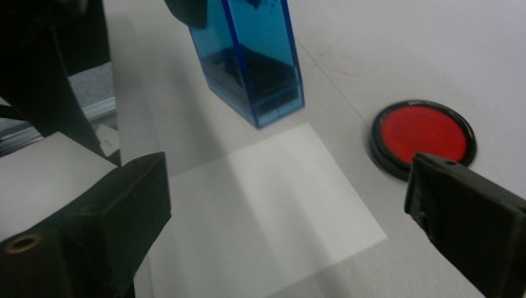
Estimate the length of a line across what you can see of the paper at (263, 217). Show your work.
Real size: about 14.5 cm
Endpoints: (150, 264), (348, 184)
Size in the image = sqrt((348 - 150)^2 + (264 - 184)^2) = 214 px
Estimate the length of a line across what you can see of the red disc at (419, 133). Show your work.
Real size: about 5.6 cm
Endpoints: (381, 136), (463, 131)
Size in the image = sqrt((463 - 381)^2 + (136 - 131)^2) = 82 px
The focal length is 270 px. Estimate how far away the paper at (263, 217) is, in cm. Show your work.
Distance from the camera = focal length * real size / size in the image = 270 * 14.5 / 214 = 18.3 cm
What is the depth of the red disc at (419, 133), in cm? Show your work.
Distance from the camera = focal length * real size / size in the image = 270 * 5.6 / 82 = 18.4 cm
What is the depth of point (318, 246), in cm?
17.1
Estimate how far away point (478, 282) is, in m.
0.072
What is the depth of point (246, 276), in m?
0.167
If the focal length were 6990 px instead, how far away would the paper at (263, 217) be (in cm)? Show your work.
Distance from the camera = focal length * real size / size in the image = 6990 * 14.5 / 214 = 473.6 cm
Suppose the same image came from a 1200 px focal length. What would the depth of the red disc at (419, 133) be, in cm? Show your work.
Distance from the camera = focal length * real size / size in the image = 1200 * 5.6 / 82 = 82.0 cm
